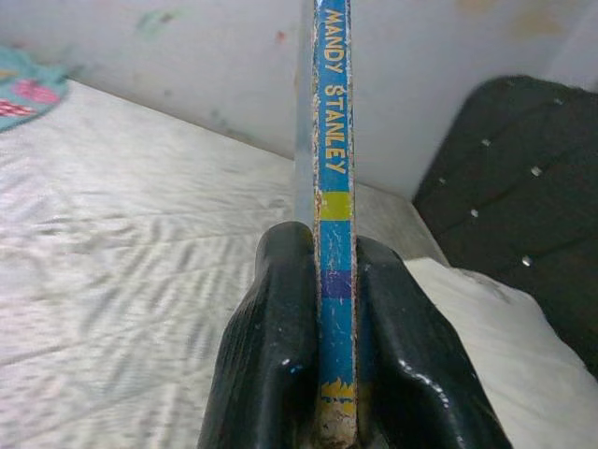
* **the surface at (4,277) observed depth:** 53.5 centimeters
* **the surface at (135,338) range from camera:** 52.5 centimeters
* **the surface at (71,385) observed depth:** 44.0 centimeters
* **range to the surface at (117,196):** 80.6 centimeters
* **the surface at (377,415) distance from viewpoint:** 6.2 centimeters
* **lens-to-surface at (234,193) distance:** 101.3 centimeters
